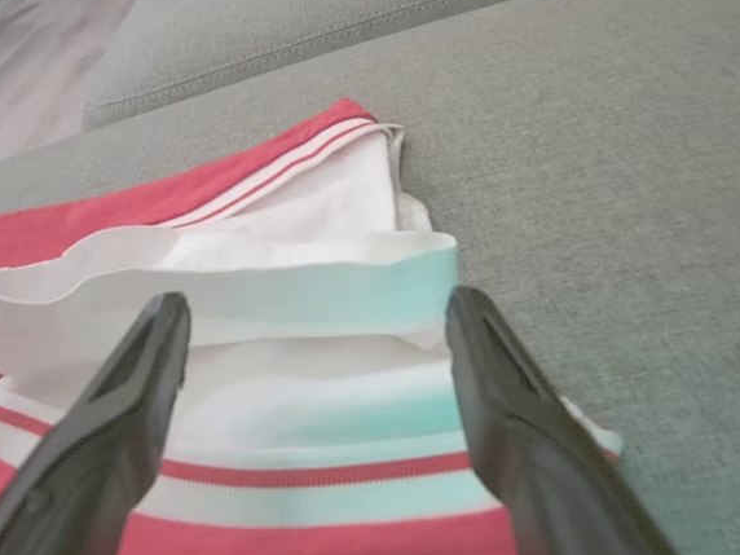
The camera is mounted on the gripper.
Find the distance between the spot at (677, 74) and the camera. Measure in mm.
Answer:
Judging by eye, the spot at (677, 74) is 252 millimetres from the camera.
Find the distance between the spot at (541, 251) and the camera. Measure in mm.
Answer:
Judging by eye, the spot at (541, 251) is 194 millimetres from the camera.
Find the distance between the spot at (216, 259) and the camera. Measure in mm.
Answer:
Judging by eye, the spot at (216, 259) is 169 millimetres from the camera.
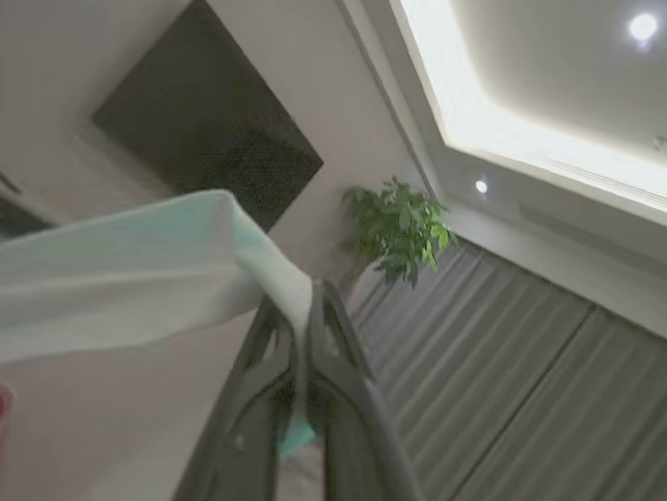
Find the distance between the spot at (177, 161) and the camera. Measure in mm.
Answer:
Judging by eye, the spot at (177, 161) is 2306 millimetres from the camera.
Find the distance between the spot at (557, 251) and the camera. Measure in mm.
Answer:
Judging by eye, the spot at (557, 251) is 3513 millimetres from the camera.
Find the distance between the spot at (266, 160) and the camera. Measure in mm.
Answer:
Judging by eye, the spot at (266, 160) is 2663 millimetres from the camera.
